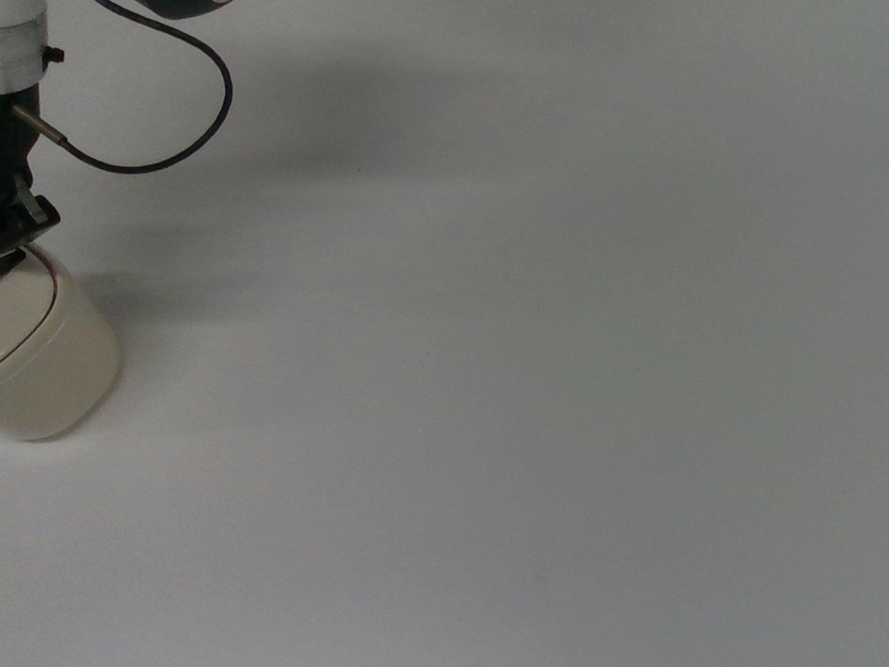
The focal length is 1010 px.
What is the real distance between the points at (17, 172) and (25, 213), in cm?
3.0
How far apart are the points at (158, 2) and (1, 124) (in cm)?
13.3
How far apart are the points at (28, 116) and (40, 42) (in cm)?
5.7
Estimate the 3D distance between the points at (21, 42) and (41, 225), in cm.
13.3
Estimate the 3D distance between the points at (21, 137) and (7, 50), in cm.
7.4
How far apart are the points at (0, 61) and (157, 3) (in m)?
0.100
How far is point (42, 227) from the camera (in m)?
0.702
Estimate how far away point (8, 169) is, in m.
0.678
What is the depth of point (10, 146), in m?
0.669
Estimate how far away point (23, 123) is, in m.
0.667
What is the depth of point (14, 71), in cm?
62.9
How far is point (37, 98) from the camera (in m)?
0.674
